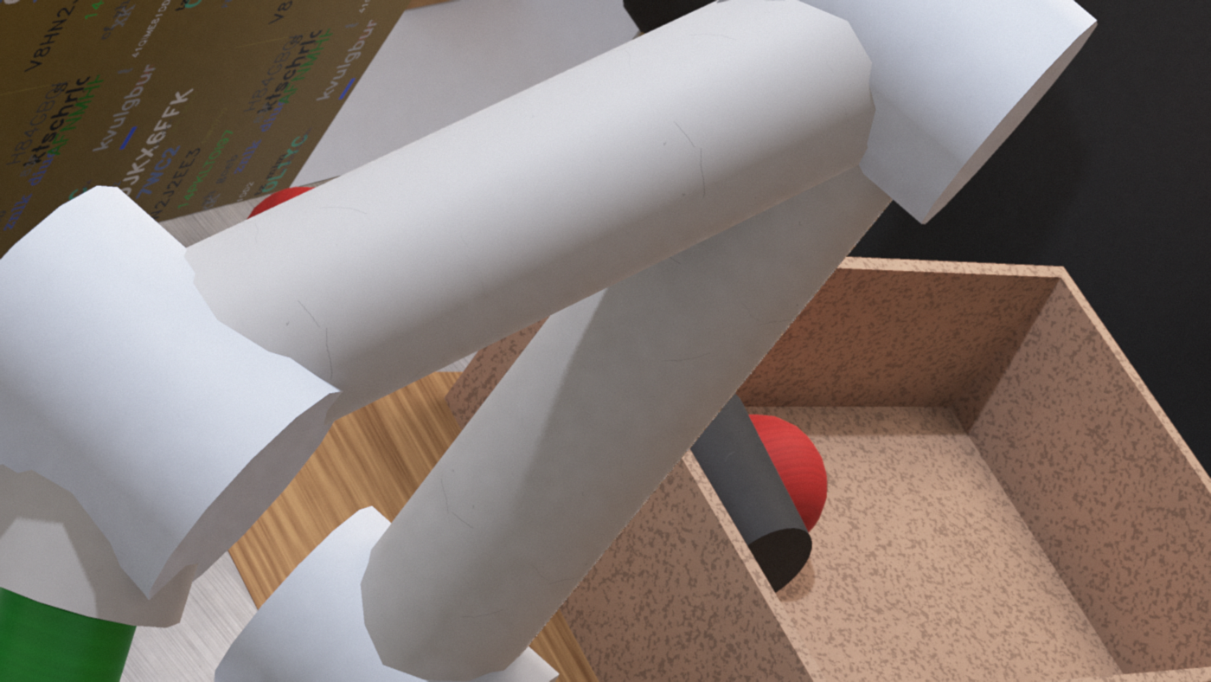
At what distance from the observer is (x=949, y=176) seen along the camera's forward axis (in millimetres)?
1138

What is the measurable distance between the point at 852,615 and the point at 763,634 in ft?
0.793

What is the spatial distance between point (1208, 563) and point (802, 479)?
272mm

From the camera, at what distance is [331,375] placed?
3.554 feet

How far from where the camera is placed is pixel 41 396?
3.450ft

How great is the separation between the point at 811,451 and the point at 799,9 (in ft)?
1.999

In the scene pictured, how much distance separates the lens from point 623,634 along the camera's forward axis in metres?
1.610

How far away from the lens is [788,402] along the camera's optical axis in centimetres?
187.6

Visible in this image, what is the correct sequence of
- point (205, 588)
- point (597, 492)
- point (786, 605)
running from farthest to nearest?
point (786, 605) → point (205, 588) → point (597, 492)

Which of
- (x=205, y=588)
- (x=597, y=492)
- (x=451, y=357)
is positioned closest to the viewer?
(x=451, y=357)

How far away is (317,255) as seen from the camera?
108.2cm

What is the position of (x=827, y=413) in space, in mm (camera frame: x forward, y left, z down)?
(1897, -130, 42)

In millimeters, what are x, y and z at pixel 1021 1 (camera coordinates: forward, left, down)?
(1138, -146, -120)

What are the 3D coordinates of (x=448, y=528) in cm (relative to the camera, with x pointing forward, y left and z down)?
(127.3, 6.2, 7.4)

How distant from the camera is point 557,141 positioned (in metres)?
1.107

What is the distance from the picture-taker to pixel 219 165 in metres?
2.175

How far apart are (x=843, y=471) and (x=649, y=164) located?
30.51 inches

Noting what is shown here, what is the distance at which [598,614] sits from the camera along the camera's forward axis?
1.624 meters

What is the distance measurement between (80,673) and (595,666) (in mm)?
573

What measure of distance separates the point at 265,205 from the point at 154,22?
32.8cm

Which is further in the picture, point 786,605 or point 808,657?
point 786,605

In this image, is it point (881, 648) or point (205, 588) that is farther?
point (881, 648)
